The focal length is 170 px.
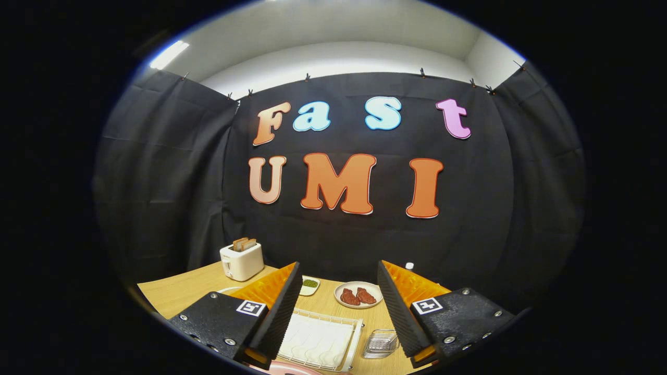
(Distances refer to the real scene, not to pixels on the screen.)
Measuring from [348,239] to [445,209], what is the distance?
0.462m

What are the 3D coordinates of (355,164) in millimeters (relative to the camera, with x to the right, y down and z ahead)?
(75, -149, 743)

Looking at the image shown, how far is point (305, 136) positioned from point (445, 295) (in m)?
0.893

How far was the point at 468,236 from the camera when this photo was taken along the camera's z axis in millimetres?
595

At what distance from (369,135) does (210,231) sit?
1.143 metres

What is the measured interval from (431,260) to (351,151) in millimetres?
683

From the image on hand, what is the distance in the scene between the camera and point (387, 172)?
0.709 metres

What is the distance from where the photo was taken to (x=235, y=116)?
39.80 inches

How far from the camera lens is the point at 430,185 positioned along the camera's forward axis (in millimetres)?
656

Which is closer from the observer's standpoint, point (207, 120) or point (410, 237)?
point (410, 237)

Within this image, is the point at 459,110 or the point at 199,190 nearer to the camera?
the point at 459,110

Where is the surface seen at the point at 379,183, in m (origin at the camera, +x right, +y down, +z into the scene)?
(0.175, -0.055, 0.718)

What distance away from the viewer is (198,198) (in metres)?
0.808

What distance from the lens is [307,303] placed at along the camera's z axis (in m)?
0.481

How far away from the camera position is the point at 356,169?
0.741 m

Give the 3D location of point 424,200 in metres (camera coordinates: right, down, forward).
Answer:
(0.369, 0.032, 0.661)

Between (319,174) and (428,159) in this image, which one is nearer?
(428,159)

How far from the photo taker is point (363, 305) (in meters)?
0.475

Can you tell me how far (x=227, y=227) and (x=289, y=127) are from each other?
827 millimetres

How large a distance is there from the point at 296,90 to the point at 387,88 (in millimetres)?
558

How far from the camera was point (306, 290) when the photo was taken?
1.820 ft
